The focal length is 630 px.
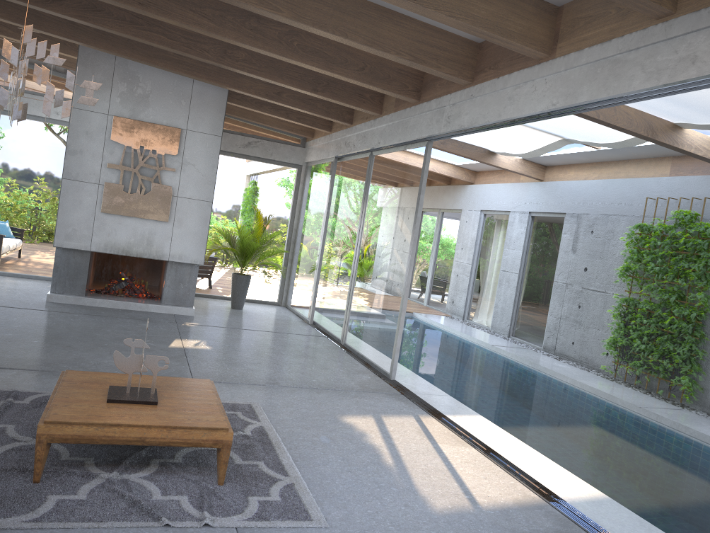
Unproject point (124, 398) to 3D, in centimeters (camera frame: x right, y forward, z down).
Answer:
(-142, 387, 81)

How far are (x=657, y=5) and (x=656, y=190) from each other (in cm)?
624

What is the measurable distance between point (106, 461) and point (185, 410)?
1.77ft

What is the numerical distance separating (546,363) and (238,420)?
6.38m

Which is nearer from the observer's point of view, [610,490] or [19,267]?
[610,490]

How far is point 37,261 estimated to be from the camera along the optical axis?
1051 centimetres

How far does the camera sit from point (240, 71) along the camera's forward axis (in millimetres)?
7490

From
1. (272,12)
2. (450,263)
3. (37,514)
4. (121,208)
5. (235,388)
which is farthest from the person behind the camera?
(450,263)

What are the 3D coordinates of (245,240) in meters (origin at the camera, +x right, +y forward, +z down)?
(-1.80, 10.34, -0.43)

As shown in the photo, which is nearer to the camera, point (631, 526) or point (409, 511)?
point (409, 511)

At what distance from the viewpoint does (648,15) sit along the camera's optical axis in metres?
3.75

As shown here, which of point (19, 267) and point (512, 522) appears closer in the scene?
point (512, 522)

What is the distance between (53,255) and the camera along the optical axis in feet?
34.7

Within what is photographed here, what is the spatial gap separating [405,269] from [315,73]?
2.70 metres

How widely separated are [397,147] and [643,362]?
4.76 metres

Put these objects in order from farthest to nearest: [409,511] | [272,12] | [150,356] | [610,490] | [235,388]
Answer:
1. [235,388]
2. [272,12]
3. [610,490]
4. [150,356]
5. [409,511]

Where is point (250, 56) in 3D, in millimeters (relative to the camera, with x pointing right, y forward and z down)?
(-1242, 7455, -2501)

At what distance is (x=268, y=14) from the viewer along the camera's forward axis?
17.2ft

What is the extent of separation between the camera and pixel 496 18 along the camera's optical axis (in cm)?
457

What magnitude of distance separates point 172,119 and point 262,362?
13.1 ft

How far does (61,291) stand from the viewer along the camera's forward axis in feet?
28.9

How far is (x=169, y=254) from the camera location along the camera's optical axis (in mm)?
9114

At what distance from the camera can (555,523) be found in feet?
12.9
